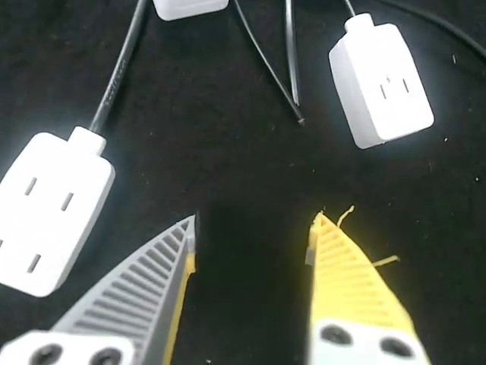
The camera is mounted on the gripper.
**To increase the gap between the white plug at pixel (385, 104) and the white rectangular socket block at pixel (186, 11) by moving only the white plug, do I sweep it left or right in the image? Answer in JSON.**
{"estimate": "right"}

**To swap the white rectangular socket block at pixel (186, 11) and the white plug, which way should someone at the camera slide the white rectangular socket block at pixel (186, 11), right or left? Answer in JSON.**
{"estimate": "right"}

